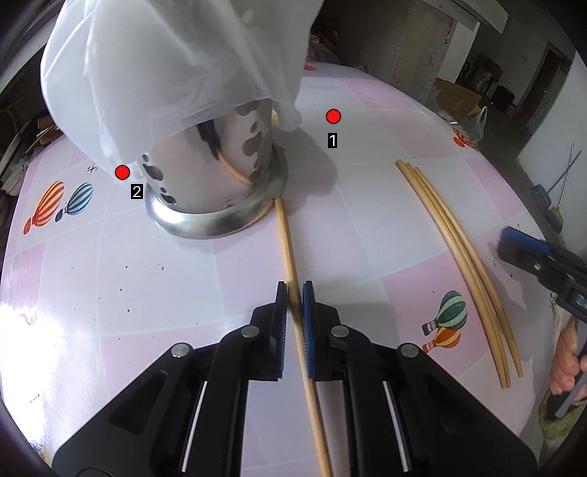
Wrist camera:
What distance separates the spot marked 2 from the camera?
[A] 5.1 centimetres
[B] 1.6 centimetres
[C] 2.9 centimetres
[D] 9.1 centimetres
D
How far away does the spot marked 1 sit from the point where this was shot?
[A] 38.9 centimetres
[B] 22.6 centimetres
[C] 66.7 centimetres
B
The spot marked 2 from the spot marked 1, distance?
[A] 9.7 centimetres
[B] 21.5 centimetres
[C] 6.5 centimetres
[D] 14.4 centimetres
B
